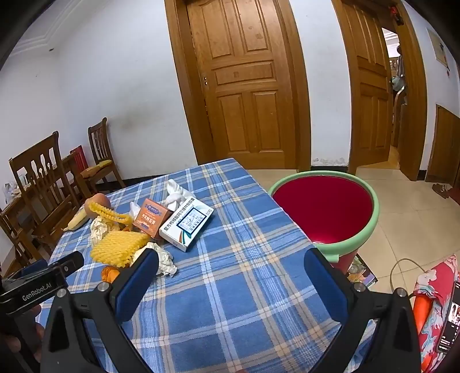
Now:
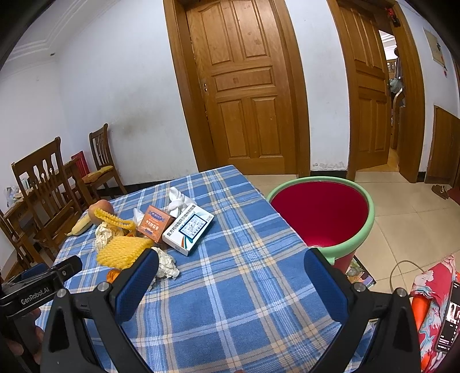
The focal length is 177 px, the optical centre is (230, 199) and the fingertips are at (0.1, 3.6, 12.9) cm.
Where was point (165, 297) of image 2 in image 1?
[161, 296]
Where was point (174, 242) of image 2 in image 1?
[171, 237]
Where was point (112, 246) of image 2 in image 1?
[107, 241]
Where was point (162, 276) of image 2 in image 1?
[158, 274]
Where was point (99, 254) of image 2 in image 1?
[93, 249]
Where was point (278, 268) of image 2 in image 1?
[281, 265]
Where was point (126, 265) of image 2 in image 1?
[121, 262]
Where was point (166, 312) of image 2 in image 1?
[163, 312]
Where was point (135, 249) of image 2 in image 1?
[130, 244]
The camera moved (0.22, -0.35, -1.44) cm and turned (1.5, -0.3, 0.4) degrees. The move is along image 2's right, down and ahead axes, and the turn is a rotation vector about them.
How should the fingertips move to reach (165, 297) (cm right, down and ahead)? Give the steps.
In image 1: (161, 296)
Lens distortion: too large to triangulate
Estimated depth ~ 19.7 cm
Right of the camera ~ -8.7 cm
Down from the camera ~ 13.1 cm
From the fingertips = (right, down, depth) - fingertips = (-8.7, 13.1, 19.7) - (0.1, 3.6, 12.9) = (-8.8, 9.5, 6.8) cm
If I closed now, would that point be between the fingertips? no
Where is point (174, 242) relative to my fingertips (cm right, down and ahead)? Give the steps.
In image 1: (171, 237)
Lens distortion: small
Corrected for the turn = (171, 237) rotated by (-1.5, 0.3, -0.4) degrees = (172, 242)
Shift in x = 172 - 174 = -2 px, too small to triangulate
Estimated depth ~ 25.2 cm
Right of the camera ~ -8.5 cm
Down from the camera ~ 6.5 cm
From the fingertips = (right, down, depth) - fingertips = (-8.5, 6.5, 25.2) - (0.1, 3.6, 12.9) = (-8.6, 2.9, 12.3) cm
If I closed now, would that point be between the fingertips? no
